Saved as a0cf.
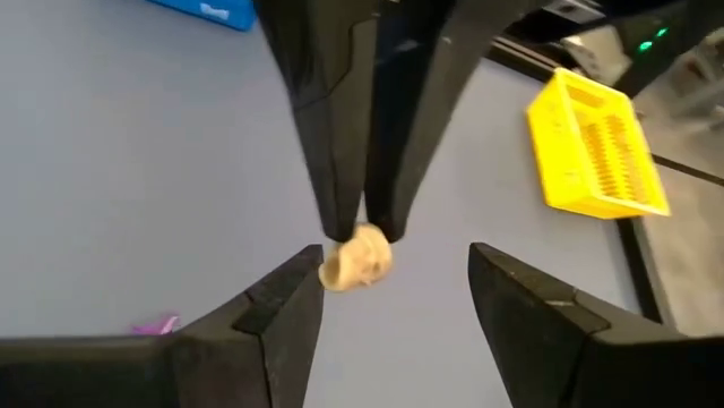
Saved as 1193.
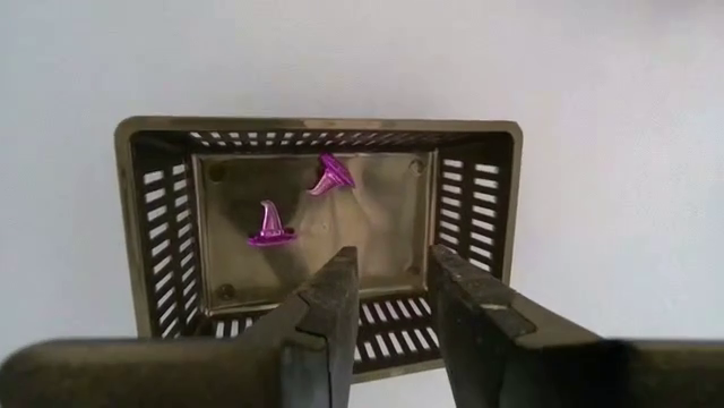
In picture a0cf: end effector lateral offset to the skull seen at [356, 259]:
Left by 12 mm.
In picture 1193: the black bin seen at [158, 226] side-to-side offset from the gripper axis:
Left by 88 mm.
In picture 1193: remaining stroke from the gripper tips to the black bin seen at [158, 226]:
31 mm.
